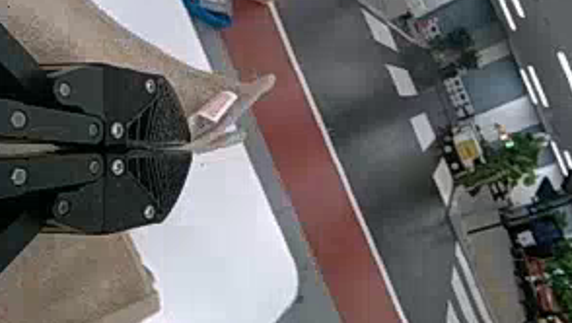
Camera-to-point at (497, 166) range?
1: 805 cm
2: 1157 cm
1: 805 cm

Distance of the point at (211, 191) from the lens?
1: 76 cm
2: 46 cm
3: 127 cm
2: 46 cm

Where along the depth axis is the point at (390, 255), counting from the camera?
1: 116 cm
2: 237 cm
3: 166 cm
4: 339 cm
4: 339 cm

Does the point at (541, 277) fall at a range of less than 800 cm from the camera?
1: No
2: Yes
1: No

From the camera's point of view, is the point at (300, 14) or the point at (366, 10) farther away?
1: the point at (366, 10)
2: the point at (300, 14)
1: the point at (366, 10)

